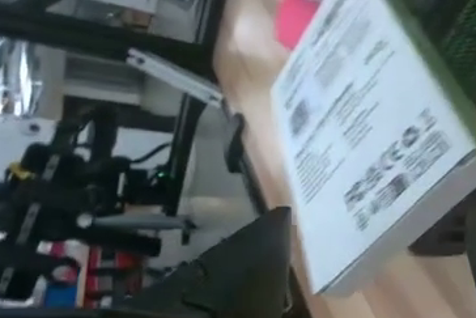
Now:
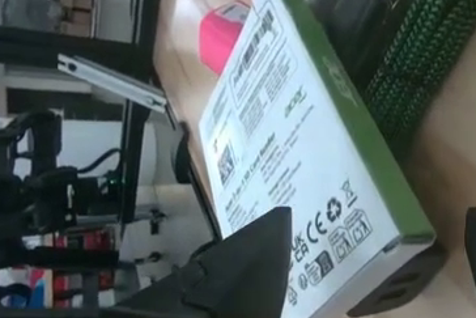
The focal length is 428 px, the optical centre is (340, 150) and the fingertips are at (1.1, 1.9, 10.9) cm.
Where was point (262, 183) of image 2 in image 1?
[337, 127]
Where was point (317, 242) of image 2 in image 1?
[391, 168]
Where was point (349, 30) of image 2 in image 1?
out of view
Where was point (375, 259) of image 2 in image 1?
[450, 174]
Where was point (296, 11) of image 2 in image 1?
out of view
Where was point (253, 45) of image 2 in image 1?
[334, 9]
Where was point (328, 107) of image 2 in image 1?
[410, 49]
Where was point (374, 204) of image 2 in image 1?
[452, 124]
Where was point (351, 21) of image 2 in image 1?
out of view
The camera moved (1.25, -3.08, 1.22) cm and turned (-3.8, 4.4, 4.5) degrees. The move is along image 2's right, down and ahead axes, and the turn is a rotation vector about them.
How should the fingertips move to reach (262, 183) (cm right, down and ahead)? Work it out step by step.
In image 1: (337, 127)
Lens distortion: small
Corrected for the turn = (337, 127) rotated by (3.8, -4.4, -4.5) degrees = (301, 100)
Disparity in y = 100 − 183 = -83 px
Pixels from centre = 100 − 150 = -50 px
Depth = (focal length × move down − pixels from centre × move ahead) / disparity = (428 × (-3.08) − (-50) × 1.22) / (-83) = (-1318.24 − (-61)) / (-83) = -1257.24 / (-83) = 15.1 cm
Right of the camera = (x − centre x) × depth / focal length = (262 − 340) × 15.1 / 428 = -2.8 cm
Down from the camera = (y − centre y) × depth / focal length = (183 − 150) × 15.1 / 428 = 1.2 cm
From the fingertips = (right, down, depth) − fingertips = (-2.8, 1.2, 15.1) − (1.1, 1.9, 10.9) = (-3.9, -0.7, 4.2) cm
Is that point where the fingertips would close? no
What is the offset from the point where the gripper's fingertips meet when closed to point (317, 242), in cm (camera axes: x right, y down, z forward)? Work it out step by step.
In image 1: (391, 168)
Lens distortion: small
Corrected for the turn = (391, 168) rotated by (3.8, -4.4, -4.5) degrees = (358, 137)
Disparity in y = 137 − 242 = -105 px
Pixels from centre = 137 − 150 = -13 px
Depth = (focal length × move down − pixels from centre × move ahead) / disparity = (428 × (-3.08) − (-13) × 1.22) / (-105) = (-1318.24 − (-15.86)) / (-105) = -1302.38 / (-105) = 12.4 cm
Right of the camera = (x − centre x) × depth / focal length = (317 − 340) × 12.4 / 428 = -0.7 cm
Down from the camera = (y − centre y) × depth / focal length = (242 − 150) × 12.4 / 428 = 2.7 cm
From the fingertips = (right, down, depth) − fingertips = (-0.7, 2.7, 12.4) − (1.1, 1.9, 10.9) = (-1.8, 0.8, 1.5) cm
Is that point where the fingertips would close? maybe
